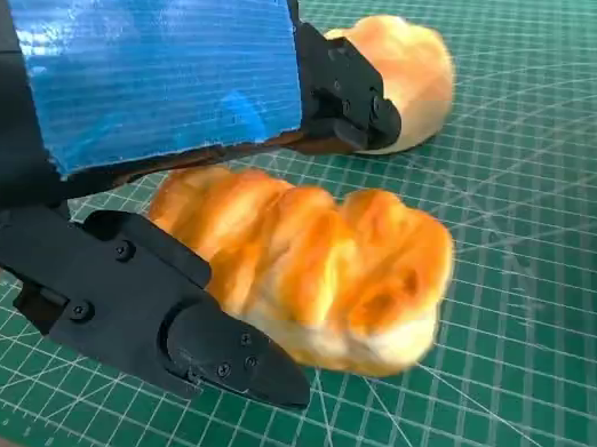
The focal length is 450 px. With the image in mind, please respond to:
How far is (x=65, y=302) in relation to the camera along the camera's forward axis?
0.250 feet

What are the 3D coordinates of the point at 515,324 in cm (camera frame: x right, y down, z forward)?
(7.8, 3.6, 16.0)

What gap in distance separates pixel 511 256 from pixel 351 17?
218mm

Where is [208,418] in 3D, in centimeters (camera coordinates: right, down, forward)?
(-3.0, 6.4, 14.9)

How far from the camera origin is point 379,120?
130 mm

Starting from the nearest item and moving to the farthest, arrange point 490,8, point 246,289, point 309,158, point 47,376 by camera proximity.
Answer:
1. point 246,289
2. point 47,376
3. point 309,158
4. point 490,8

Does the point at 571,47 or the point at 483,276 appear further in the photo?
the point at 571,47

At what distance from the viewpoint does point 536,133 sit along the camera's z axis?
0.22m

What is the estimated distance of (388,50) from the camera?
19.9 cm

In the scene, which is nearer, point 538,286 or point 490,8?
point 538,286

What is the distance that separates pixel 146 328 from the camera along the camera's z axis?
0.277ft

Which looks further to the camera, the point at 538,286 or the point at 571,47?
the point at 571,47

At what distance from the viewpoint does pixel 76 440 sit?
0.488ft

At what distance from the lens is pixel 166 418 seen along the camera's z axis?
15.0 cm

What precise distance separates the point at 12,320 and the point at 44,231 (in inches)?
5.31

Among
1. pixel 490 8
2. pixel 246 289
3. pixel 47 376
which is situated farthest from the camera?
pixel 490 8

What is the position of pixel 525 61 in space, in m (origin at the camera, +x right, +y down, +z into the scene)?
(0.137, -0.098, 0.264)

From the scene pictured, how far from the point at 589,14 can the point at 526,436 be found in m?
0.29

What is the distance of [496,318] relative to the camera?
16.2cm

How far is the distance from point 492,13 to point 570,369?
0.25m

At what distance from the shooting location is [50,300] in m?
0.08
